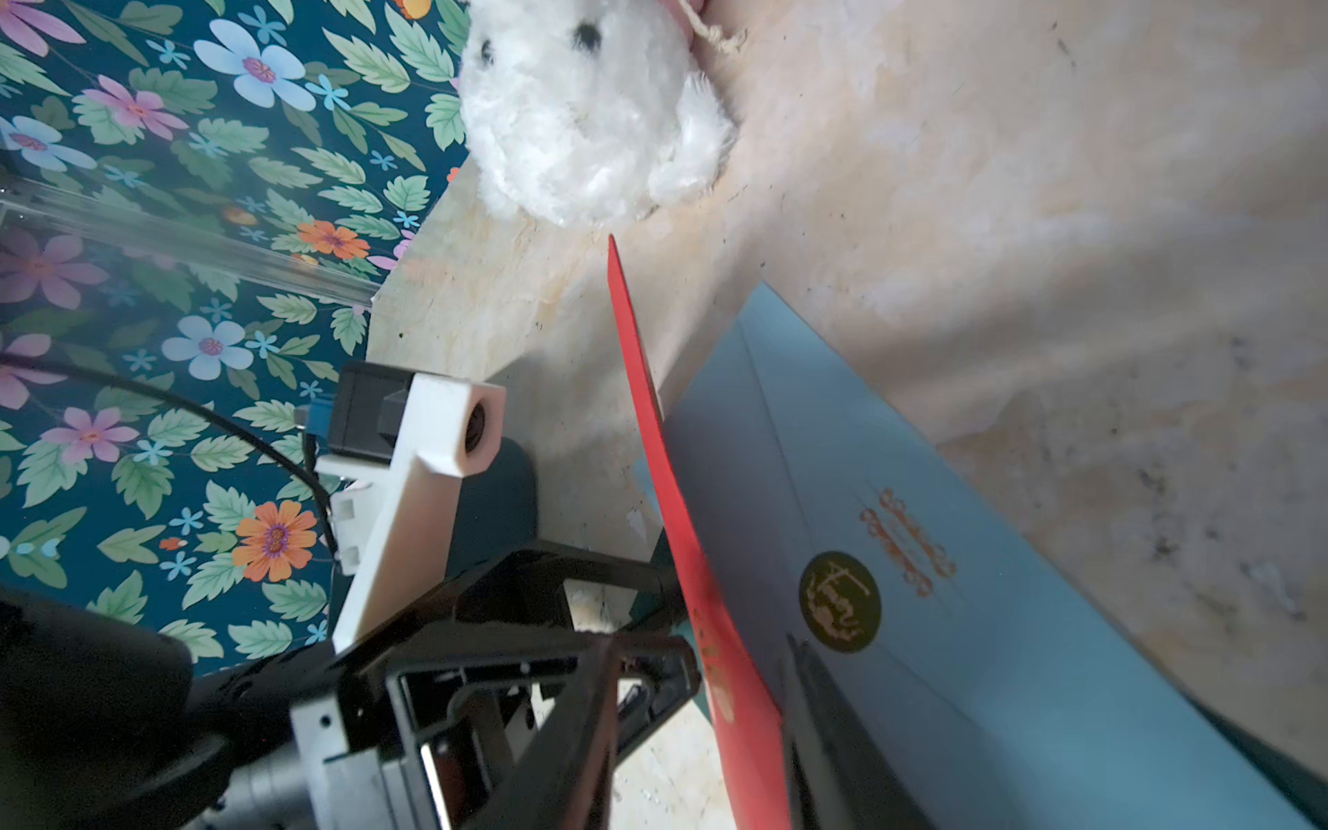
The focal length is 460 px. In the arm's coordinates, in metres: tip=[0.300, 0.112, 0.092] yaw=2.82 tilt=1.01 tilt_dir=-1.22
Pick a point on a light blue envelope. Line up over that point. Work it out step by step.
Light blue envelope: pixel (934, 575)
Going straight down, the gripper lands at: (865, 622)
Error right in the picture ≈ 0.022 m
Error up in the picture ≈ 0.015 m
Picture right, in the arm's axes = (cos(yaw), sin(yaw)) = (cos(2.82), sin(2.82)) = (-0.949, 0.316)
Picture up, in the arm's axes = (-sin(yaw), cos(yaw)) = (-0.316, -0.949)
Move = error right * picture right + error up * picture up = 0.022 * (-0.949, 0.316) + 0.015 * (-0.316, -0.949) = (-0.026, -0.007) m
Target = tip + move = (0.300, 0.112) + (-0.026, -0.007) = (0.274, 0.105) m
Length of the move = sqrt((-0.026)^2 + (-0.007)^2) = 0.027 m
Lined up before moving (within 0.02 m)? 0.027 >= 0.02, so no
